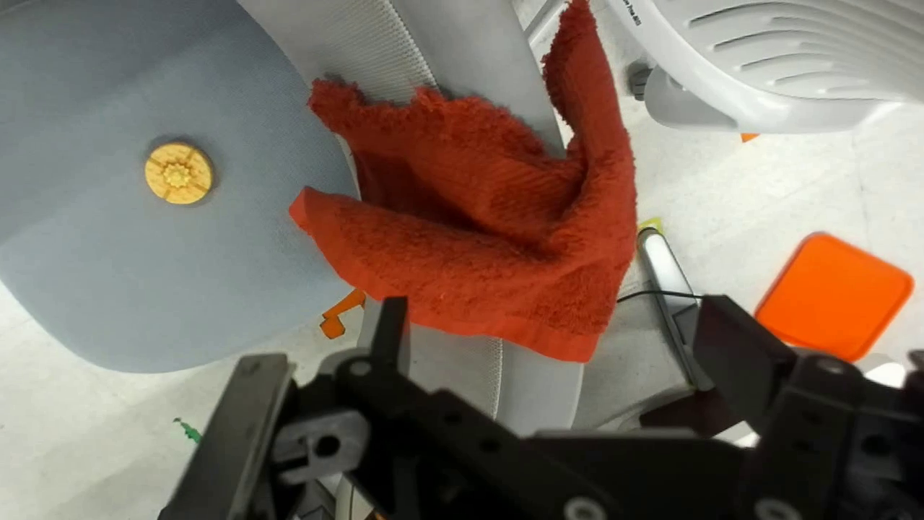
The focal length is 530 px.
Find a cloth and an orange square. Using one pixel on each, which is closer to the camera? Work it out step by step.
Cloth: pixel (490, 245), depth ≈ 25.2 cm
Orange square: pixel (834, 297), depth ≈ 136.9 cm
Depths: 25.2 < 136.9
Closer: cloth
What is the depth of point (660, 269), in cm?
123.6
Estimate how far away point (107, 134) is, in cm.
62.0
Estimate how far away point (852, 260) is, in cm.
134.1
